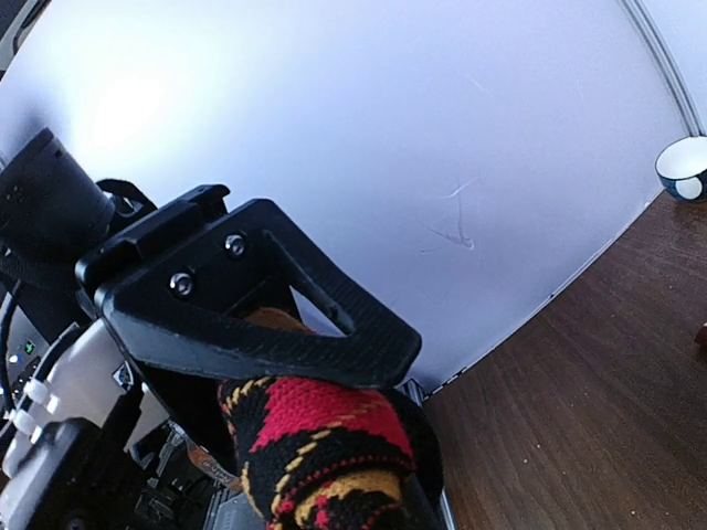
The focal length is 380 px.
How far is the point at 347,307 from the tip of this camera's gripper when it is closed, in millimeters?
44

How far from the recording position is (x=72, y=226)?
0.14 meters

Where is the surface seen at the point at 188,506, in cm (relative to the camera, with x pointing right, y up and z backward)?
(-133.8, -191.0, -230.0)

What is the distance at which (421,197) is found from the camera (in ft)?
1.74

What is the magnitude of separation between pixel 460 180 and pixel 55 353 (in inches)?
20.32

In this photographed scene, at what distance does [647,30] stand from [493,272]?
20.66 inches

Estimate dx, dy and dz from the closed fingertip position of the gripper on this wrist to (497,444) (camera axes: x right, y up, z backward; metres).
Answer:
(0.165, -0.164, -0.301)

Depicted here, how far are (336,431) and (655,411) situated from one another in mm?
378

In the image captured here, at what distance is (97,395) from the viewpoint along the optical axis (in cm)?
10.1

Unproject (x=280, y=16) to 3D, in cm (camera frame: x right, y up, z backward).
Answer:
(-11.1, 34.6, -44.0)

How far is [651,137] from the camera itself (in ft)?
1.63

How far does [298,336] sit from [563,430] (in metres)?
0.39

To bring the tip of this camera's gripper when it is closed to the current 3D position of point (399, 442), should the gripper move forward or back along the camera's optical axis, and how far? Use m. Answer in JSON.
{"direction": "back", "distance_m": 0.020}

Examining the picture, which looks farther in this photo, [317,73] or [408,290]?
[408,290]

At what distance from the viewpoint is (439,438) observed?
1.540 feet

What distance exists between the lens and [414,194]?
20.83 inches

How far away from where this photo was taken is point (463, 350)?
1.993 feet

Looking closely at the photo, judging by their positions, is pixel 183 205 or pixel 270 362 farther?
pixel 183 205

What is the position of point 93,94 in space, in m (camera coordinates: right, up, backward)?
(-0.429, 0.272, -0.457)

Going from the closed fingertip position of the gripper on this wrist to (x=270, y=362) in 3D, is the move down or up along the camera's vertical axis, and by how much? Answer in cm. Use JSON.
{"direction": "up", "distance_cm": 3.3}

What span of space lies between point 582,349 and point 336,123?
1.455ft

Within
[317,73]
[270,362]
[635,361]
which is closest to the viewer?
[270,362]

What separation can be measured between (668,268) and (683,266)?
21 millimetres

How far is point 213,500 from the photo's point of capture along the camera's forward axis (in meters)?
0.72

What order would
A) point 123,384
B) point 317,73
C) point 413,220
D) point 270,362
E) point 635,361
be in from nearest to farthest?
point 270,362, point 123,384, point 635,361, point 317,73, point 413,220

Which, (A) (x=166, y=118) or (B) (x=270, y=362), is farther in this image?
(A) (x=166, y=118)

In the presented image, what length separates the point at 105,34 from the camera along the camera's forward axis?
430mm
